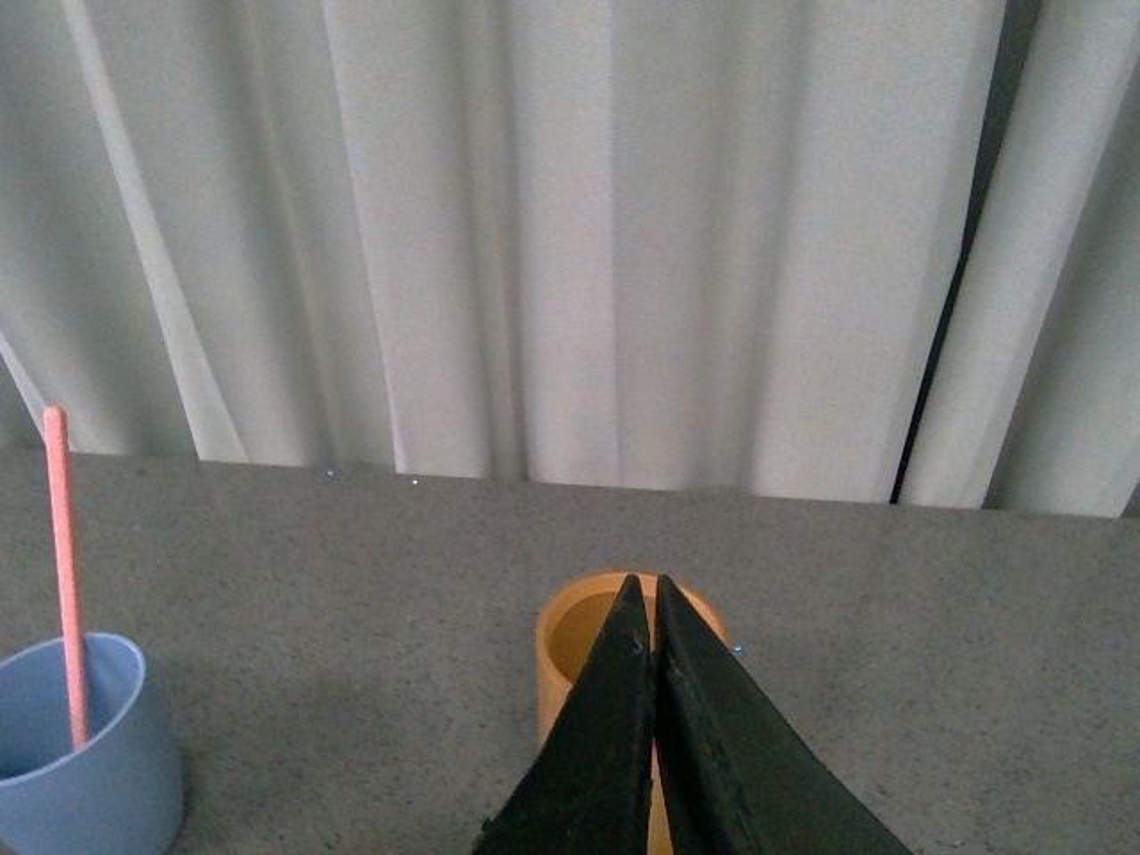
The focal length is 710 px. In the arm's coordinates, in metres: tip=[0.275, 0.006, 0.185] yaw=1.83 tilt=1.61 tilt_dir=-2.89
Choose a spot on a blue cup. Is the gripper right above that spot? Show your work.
Blue cup: pixel (104, 797)
Going straight down, the gripper lands: below the picture
Offset right in the picture ≈ -0.216 m
Offset up in the picture ≈ 0.117 m
Picture right, in the arm's axes = (cos(yaw), sin(yaw)) = (cos(1.83), sin(1.83)) = (-0.256, 0.967)
Picture up, in the arm's axes = (-sin(yaw), cos(yaw)) = (-0.967, -0.256)
Move = offset right × picture right + offset up × picture up = -0.216 × (-0.256, 0.967) + 0.117 × (-0.967, -0.256) = (-0.058, -0.239) m
Goal = tip + move = (0.275, 0.006) + (-0.058, -0.239) = (0.217, -0.233) m
Length of the move = √((-0.058)² + (-0.239)²) = 0.246 m
Lined up (within 0.02 m)? 0.246 ≥ 0.02, so no
